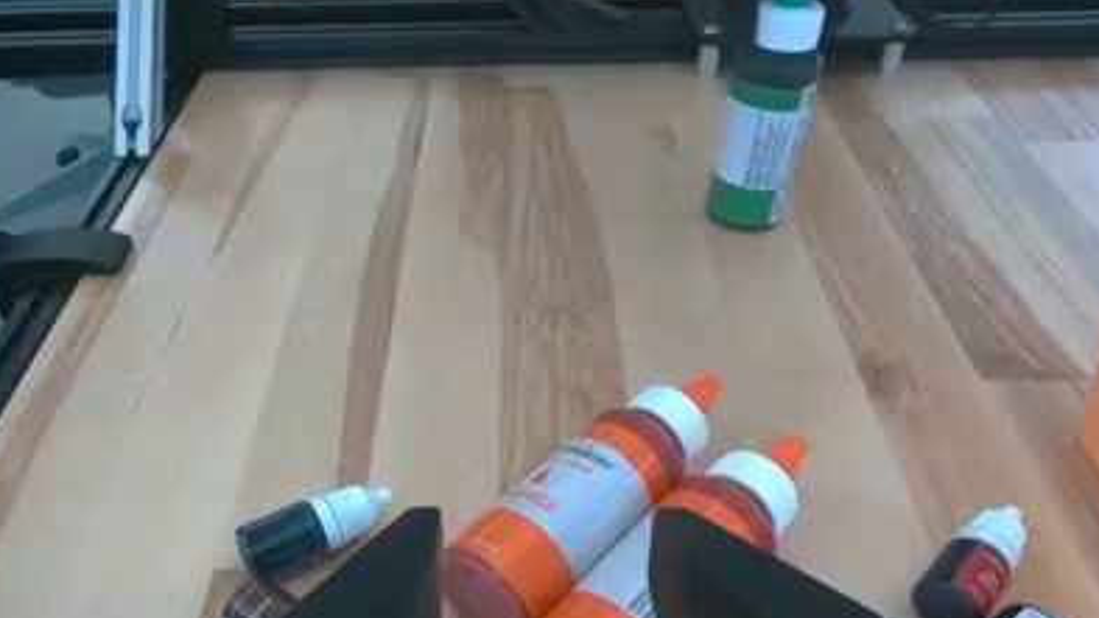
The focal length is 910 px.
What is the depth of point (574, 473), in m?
0.260
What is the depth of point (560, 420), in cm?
32.5
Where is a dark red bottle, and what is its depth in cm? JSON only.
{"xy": [957, 591], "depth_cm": 24.6}
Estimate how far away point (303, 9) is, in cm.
58.2
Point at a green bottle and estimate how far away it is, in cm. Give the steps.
Position in the image: (773, 85)
Edges: (733, 74), (815, 89)
Size in the image = sqrt((815 - 733)^2 + (89 - 74)^2) = 83 px
Actual size: about 3.4 cm
Depth = focal length * actual size / size in the image = 910 * 3.4 / 83 = 37.3 cm
